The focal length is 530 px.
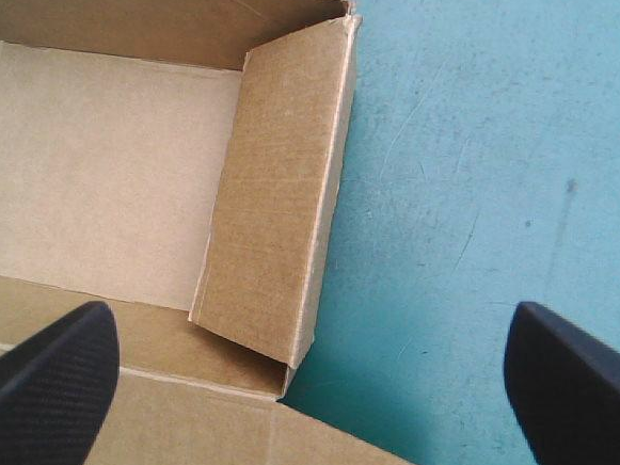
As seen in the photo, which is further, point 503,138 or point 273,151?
point 503,138

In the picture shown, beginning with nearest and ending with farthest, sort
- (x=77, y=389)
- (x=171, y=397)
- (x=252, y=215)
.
(x=77, y=389) → (x=171, y=397) → (x=252, y=215)

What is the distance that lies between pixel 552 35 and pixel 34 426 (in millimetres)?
387

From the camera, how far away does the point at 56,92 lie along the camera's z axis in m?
0.40

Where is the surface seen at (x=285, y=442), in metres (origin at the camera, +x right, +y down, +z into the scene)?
(-0.010, 0.088, 0.229)

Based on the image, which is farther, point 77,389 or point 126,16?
point 126,16

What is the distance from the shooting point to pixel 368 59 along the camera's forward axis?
377 mm

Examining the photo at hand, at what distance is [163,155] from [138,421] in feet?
0.67

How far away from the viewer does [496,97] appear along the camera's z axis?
363 millimetres

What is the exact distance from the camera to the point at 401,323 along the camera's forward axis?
0.35 meters

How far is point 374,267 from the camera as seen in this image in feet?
1.17

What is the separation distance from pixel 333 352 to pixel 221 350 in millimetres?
93

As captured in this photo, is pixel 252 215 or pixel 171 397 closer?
pixel 171 397

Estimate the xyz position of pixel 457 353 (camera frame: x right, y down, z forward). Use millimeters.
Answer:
(94, 77, 344)

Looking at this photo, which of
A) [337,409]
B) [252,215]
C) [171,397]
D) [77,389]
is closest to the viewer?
[77,389]

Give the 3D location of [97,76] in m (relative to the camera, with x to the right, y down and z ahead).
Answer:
(-0.162, -0.119, 0.396)

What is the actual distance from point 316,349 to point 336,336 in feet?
0.05

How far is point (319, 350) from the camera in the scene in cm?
35.4

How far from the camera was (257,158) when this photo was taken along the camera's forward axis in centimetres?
29.8

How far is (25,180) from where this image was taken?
0.39 metres

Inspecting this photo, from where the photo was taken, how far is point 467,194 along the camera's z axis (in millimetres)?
356

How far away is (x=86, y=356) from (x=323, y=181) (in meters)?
0.16

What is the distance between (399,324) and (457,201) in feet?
0.30
